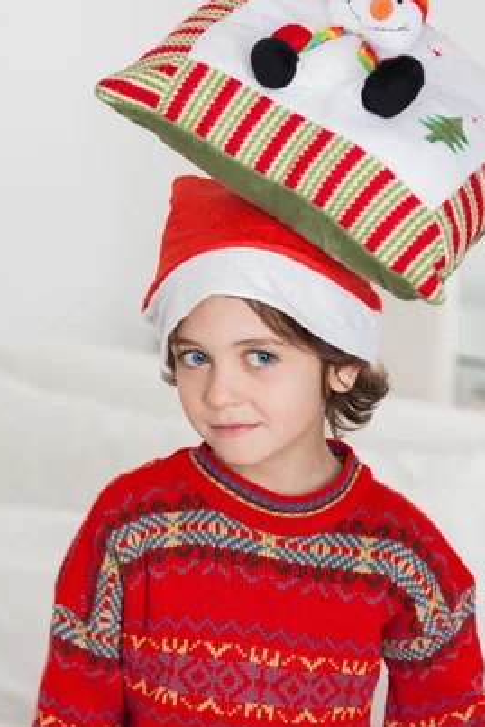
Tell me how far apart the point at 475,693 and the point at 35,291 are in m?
1.94

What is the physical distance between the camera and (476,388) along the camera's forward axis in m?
2.86

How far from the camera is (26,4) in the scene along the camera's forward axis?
2.78m

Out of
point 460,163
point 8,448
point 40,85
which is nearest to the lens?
point 460,163

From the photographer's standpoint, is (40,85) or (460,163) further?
(40,85)

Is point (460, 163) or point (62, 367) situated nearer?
point (460, 163)

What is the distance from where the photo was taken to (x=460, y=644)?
1.18 metres

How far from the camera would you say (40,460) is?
1.99 m

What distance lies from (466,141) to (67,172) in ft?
6.70

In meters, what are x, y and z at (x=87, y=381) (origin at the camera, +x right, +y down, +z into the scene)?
(-0.26, 0.03, 2.17)

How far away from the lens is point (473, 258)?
9.84ft

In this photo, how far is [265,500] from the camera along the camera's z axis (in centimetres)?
113

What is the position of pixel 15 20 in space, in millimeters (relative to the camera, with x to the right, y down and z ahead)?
(-479, -722, 2764)

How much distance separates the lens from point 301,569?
1.13 m

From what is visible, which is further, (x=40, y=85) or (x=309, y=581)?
(x=40, y=85)

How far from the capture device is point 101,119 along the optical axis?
2987 millimetres

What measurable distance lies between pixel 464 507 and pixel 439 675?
0.57m

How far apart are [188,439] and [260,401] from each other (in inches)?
31.6

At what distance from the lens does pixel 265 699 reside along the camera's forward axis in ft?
3.67

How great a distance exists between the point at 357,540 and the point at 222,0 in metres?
0.47

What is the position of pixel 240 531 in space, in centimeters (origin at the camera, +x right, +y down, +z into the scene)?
(0, 14, 113)

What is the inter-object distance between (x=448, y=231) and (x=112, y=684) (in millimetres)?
491

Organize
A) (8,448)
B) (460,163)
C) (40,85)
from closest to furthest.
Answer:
1. (460,163)
2. (8,448)
3. (40,85)
